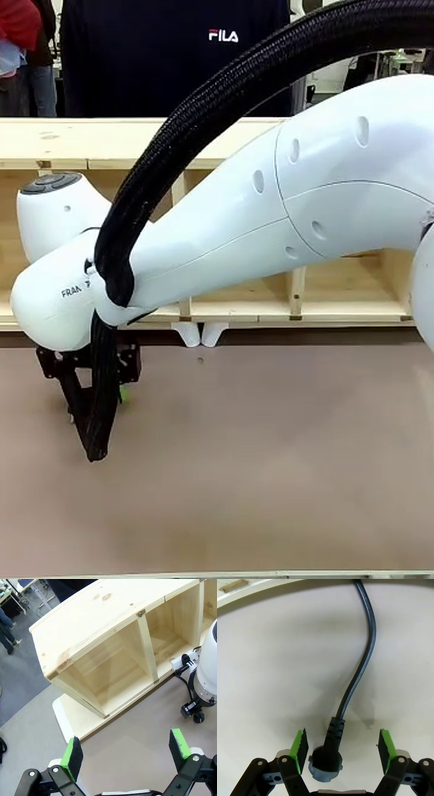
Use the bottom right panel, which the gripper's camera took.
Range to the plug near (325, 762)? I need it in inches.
5.2 inches
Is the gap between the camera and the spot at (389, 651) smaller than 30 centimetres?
Yes
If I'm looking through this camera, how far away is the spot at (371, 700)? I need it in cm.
15.4 centimetres
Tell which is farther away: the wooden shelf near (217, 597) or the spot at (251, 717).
The spot at (251, 717)
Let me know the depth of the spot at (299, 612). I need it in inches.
5.4 inches
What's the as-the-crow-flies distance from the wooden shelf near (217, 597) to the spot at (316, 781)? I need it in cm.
23.1 centimetres
